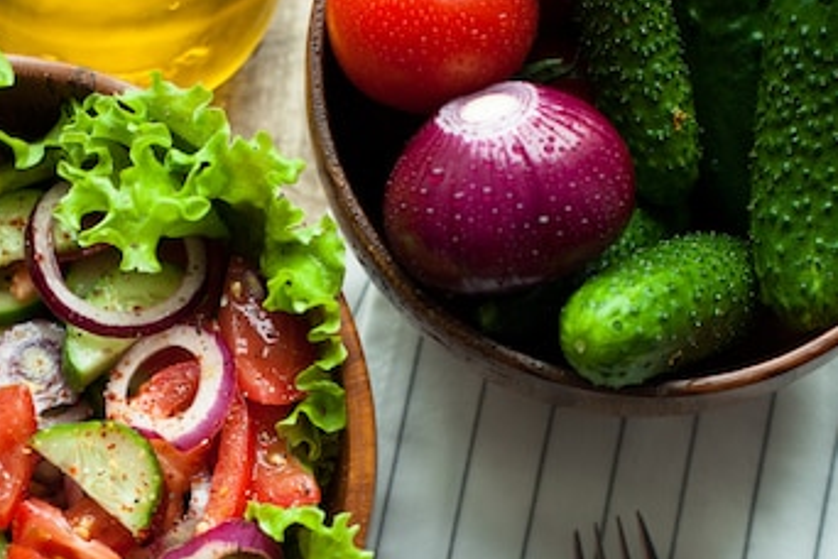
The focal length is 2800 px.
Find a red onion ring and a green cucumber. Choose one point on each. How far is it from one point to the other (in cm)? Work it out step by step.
Red onion ring: pixel (89, 310), depth ≈ 77.7 cm
Green cucumber: pixel (633, 33), depth ≈ 75.3 cm
Difference across the image ≈ 16.5 cm
Depth difference = 77.7 - 75.3 = 2.4 cm
Total distance = √(difference across the image² + depth difference²) = √(16.5² + 2.4²) = 16.7 cm
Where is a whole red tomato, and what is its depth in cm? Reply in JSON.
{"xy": [425, 15], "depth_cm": 74.7}
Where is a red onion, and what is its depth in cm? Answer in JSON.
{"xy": [508, 190], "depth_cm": 73.2}
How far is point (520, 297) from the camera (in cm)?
76.2
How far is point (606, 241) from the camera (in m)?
0.75
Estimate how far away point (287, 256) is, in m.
0.76
